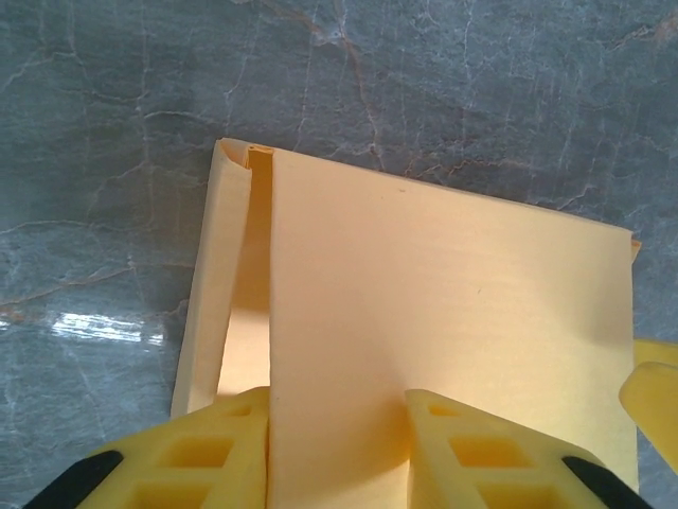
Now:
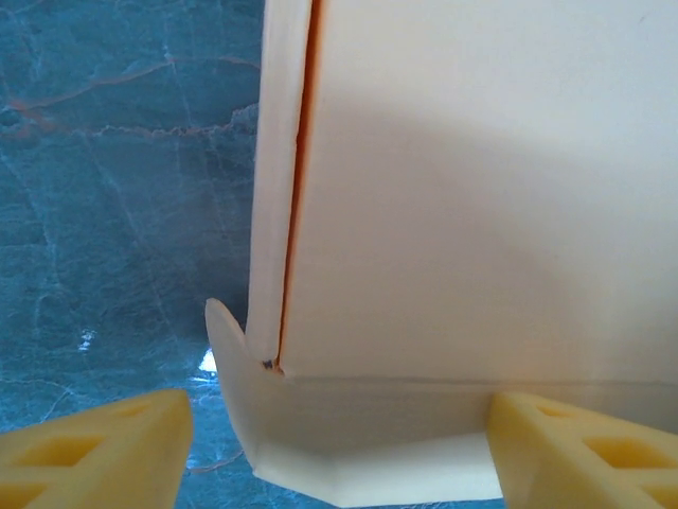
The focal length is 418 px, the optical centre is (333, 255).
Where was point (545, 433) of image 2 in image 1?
on the gripper
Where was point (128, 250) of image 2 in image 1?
[81, 401]
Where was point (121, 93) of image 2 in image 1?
[87, 290]
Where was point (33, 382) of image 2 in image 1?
out of view
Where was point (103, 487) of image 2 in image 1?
on the gripper
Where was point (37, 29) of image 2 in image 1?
[16, 245]
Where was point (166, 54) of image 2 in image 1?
[129, 262]
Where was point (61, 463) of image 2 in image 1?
on the gripper
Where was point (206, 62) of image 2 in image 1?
[162, 266]
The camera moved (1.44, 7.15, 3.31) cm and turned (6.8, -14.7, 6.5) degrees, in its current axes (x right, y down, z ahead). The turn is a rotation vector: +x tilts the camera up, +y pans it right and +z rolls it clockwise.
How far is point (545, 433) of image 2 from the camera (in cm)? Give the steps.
Match in image 1: it moves with the camera, so can't triangulate
Depth by eye ≈ 7.1 cm
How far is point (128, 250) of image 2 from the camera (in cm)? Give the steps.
Match in image 1: (81, 401)
Lens distortion: small
Corrected for the turn = (81, 401) rotated by (-6.8, 14.7, -6.5) degrees = (220, 461)
Disparity in y = 461 - 250 = 211 px
Pixels from centre = 461 - 255 = 206 px
Depth = (focal length * move down - pixels from centre * move ahead) / disparity = (418 * 7.15 - 206 * 3.31) / 211 = (2988.7 - 681.86) / 211 = 2306.84 / 211 = 10.9 cm
